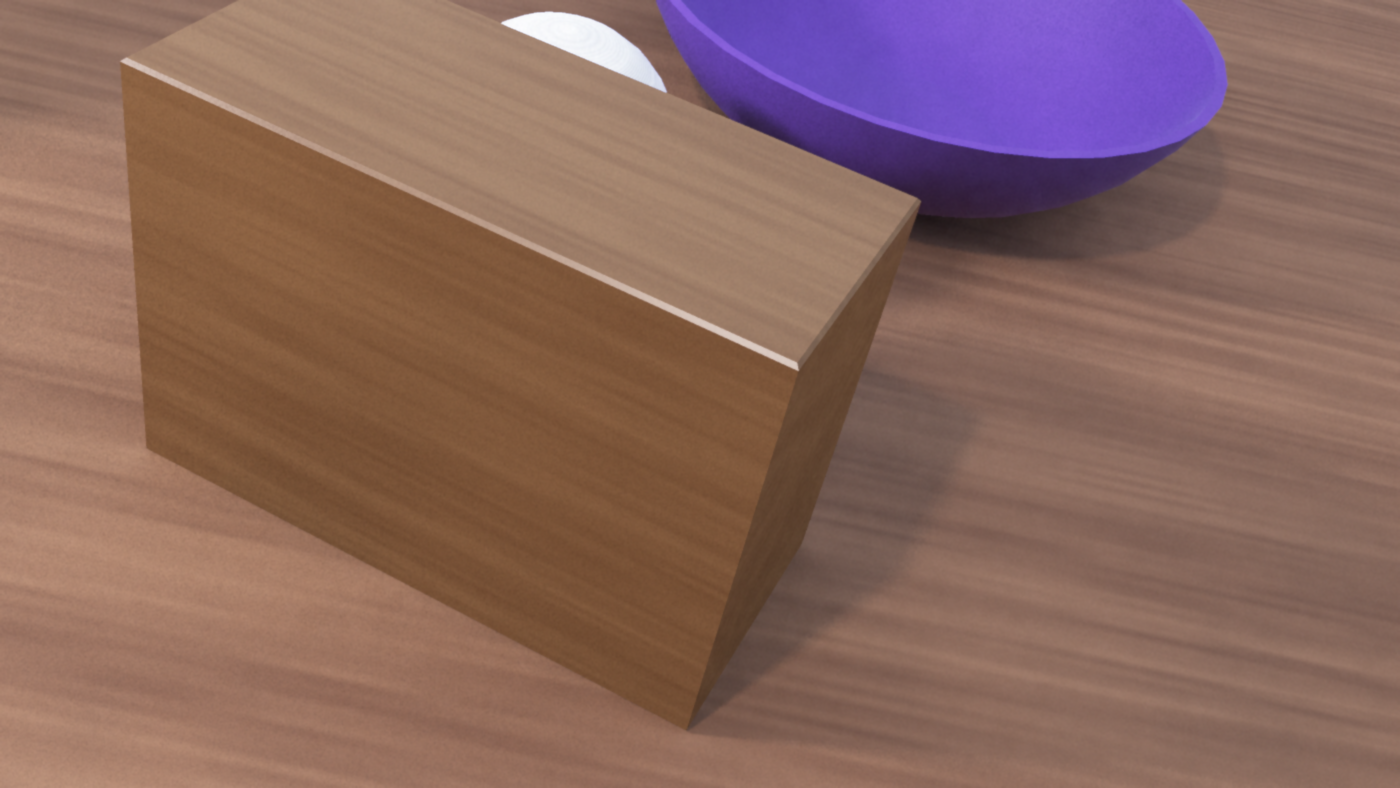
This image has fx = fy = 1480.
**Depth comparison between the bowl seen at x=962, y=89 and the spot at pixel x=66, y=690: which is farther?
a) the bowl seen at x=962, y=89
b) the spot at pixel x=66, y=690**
a)

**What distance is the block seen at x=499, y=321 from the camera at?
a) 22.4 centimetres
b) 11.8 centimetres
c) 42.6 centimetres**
a)

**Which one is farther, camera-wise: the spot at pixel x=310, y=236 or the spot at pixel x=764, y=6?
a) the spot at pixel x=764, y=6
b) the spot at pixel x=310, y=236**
a)

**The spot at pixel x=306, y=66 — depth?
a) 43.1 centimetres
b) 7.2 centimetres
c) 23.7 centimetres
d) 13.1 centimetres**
c)

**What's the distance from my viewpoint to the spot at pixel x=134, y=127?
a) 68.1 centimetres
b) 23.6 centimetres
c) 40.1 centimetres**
b)

